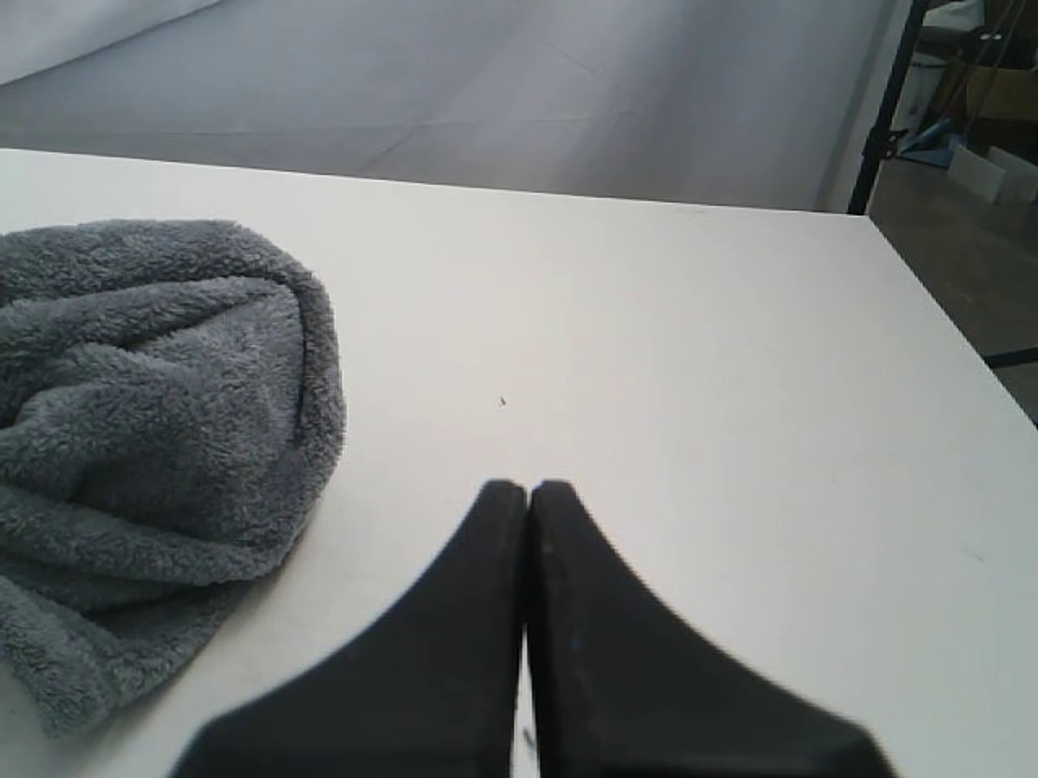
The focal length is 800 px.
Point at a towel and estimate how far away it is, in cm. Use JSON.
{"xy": [146, 422], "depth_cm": 24.5}
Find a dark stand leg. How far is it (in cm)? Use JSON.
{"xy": [889, 101], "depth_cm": 87.3}
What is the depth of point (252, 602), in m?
0.306
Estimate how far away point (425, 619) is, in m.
0.077
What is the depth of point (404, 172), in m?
0.942
